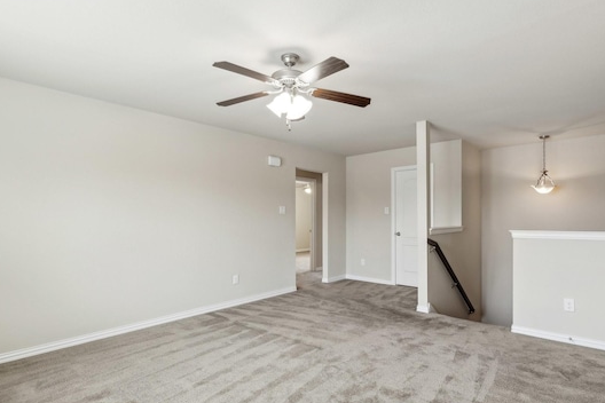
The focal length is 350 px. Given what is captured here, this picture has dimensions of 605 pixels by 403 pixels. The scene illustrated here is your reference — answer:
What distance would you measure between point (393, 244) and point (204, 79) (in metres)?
4.24

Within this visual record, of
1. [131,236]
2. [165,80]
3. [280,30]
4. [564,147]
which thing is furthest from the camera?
[564,147]

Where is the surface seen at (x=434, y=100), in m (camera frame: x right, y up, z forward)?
(1.33, 1.01, 3.50)

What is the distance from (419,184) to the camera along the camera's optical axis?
429 centimetres

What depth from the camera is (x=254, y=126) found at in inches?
176

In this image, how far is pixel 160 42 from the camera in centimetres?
237

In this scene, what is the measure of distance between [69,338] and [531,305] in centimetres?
446

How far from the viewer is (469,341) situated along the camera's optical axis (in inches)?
126

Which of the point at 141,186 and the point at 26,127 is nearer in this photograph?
the point at 26,127

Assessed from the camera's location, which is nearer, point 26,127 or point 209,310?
point 26,127

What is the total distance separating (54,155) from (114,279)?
131cm

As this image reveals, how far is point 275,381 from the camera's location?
245cm

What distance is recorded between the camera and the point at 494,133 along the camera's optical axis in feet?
15.9

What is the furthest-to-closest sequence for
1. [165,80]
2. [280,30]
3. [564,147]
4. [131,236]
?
[564,147] → [131,236] → [165,80] → [280,30]

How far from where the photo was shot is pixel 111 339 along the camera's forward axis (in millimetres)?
3357

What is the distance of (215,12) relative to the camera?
6.61ft

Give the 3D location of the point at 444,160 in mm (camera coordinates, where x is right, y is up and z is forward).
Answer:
(2197, 624, 5397)

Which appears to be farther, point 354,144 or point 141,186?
point 354,144

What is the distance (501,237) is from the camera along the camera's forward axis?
579 cm

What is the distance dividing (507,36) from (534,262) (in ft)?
7.40

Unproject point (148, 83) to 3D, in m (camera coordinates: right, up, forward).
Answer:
(-1.34, 1.03, 3.06)

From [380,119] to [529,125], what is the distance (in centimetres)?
197

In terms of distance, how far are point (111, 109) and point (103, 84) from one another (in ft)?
1.78
